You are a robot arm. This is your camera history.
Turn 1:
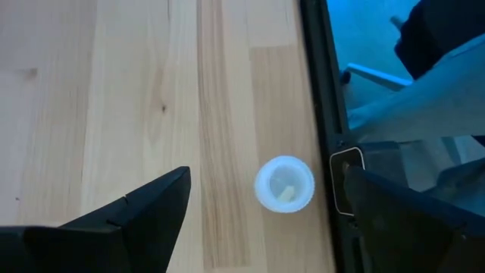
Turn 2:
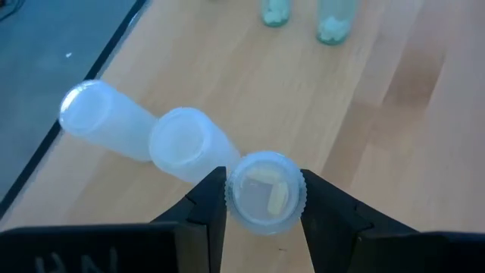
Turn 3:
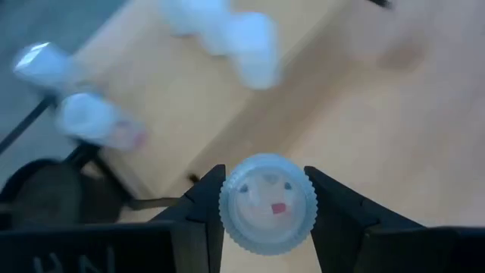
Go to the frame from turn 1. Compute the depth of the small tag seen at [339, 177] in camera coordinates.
17.4 cm.

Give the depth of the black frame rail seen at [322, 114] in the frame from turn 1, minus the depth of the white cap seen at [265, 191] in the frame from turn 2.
11.8 cm.

